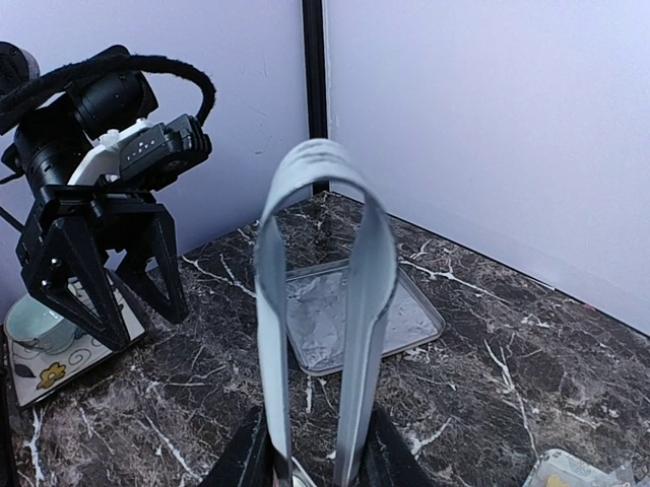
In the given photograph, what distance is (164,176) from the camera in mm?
194

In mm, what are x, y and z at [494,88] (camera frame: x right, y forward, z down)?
(265, 436, -232)

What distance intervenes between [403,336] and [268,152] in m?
0.462

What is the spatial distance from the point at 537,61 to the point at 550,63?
0.020 m

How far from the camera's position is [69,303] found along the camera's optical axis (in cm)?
17.5

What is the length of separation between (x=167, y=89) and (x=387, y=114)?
39.1cm

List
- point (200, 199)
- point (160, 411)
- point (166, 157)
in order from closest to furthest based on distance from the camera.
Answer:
point (166, 157) < point (160, 411) < point (200, 199)

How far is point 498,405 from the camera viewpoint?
1.005 feet

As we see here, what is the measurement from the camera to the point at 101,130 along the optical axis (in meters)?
0.222

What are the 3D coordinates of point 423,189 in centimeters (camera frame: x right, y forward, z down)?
(19.6, 61.1, -10.1)

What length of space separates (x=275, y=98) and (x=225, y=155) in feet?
0.506

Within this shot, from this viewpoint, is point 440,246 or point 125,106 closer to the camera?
point 125,106

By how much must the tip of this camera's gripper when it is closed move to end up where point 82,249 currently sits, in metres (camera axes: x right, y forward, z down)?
(-0.131, 0.071, -0.049)

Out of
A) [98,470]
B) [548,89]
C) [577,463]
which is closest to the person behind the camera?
[577,463]

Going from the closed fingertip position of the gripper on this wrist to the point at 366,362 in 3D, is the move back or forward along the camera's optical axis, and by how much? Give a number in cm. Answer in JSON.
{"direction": "back", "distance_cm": 3.4}

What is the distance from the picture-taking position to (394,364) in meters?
0.368

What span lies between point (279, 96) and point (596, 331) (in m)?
0.687

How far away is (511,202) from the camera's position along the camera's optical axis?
48.8cm

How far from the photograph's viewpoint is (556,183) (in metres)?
0.418

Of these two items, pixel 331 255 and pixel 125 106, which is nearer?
pixel 125 106

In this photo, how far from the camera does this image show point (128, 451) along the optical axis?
0.273m

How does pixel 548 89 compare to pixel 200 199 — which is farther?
pixel 200 199

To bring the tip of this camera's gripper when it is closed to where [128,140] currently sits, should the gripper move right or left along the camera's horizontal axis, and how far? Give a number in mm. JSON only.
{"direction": "left", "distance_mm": 107}

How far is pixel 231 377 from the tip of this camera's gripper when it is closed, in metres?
0.300

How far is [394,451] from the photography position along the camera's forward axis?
0.225 feet

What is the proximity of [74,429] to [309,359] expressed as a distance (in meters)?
0.287

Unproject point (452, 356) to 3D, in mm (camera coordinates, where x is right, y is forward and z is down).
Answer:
(159, 369, 131)
